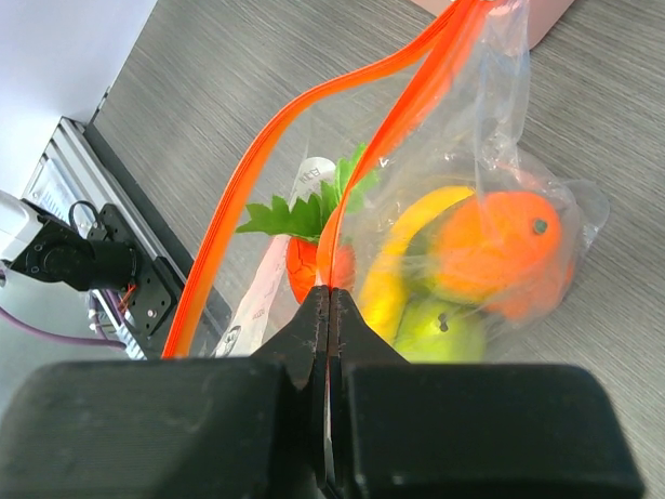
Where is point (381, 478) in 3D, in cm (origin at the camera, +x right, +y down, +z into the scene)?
(0.3, 1.6, 3.0)

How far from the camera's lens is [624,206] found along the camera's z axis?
0.965 ft

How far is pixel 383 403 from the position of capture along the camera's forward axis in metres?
0.033

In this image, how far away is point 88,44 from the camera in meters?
0.632

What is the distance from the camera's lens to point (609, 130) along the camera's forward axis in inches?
11.90

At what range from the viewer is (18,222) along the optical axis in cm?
42.0

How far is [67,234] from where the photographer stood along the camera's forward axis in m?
0.465

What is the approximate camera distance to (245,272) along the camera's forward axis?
46.7cm

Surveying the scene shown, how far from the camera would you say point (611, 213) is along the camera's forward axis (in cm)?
29.8

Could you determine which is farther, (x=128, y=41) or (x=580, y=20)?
(x=128, y=41)

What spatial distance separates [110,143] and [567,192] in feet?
1.953

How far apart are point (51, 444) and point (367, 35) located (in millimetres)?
444

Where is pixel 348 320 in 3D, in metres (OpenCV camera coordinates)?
(0.004, 0.018, 0.108)

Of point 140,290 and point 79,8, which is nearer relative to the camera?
point 140,290

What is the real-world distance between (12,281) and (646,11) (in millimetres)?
920

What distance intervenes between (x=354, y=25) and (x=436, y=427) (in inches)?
17.87
